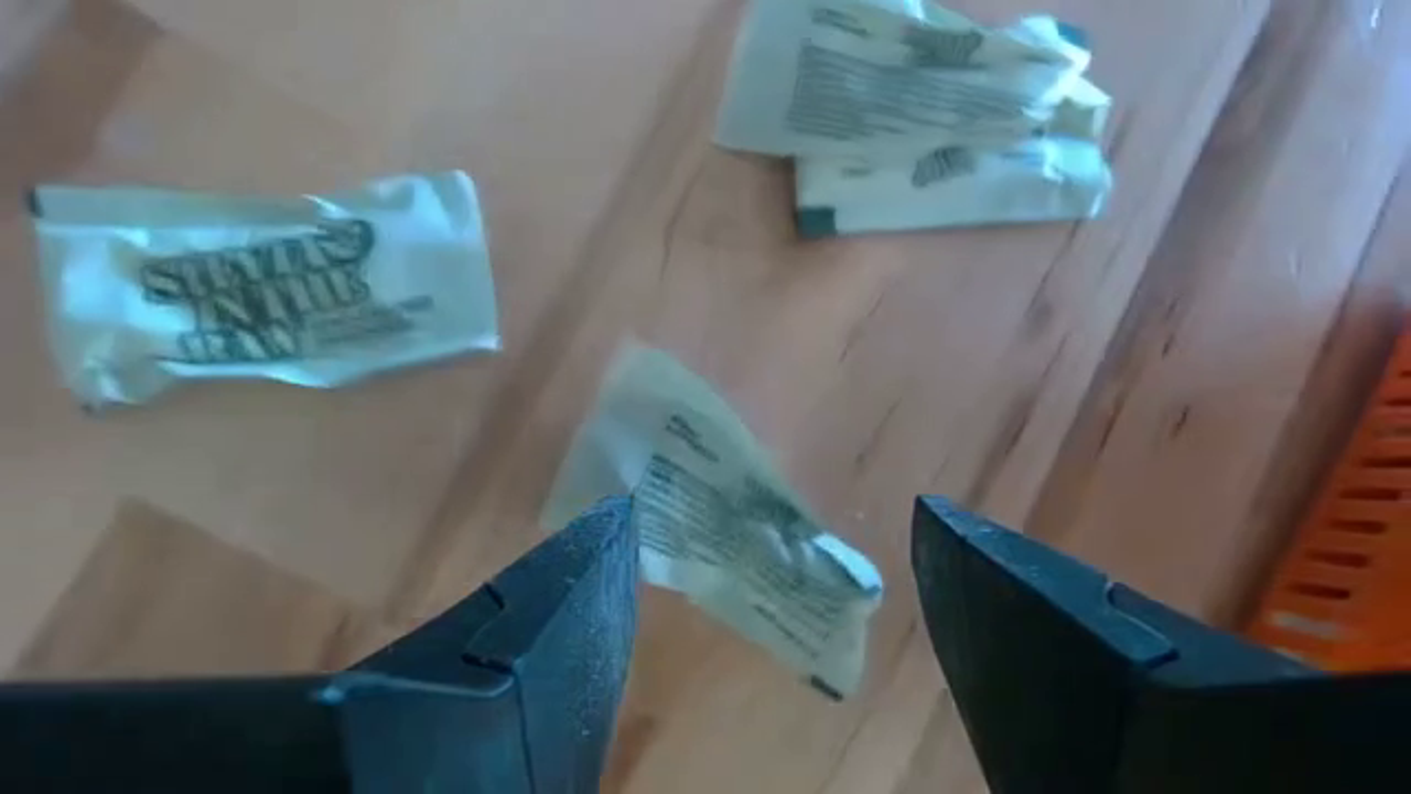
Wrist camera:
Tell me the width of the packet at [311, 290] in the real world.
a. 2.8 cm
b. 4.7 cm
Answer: a. 2.8 cm
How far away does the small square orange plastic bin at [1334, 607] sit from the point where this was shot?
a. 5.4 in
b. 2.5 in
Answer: a. 5.4 in
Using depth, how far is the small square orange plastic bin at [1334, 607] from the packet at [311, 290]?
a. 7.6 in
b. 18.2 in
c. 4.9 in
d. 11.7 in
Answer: a. 7.6 in
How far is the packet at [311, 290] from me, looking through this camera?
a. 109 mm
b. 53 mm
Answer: a. 109 mm
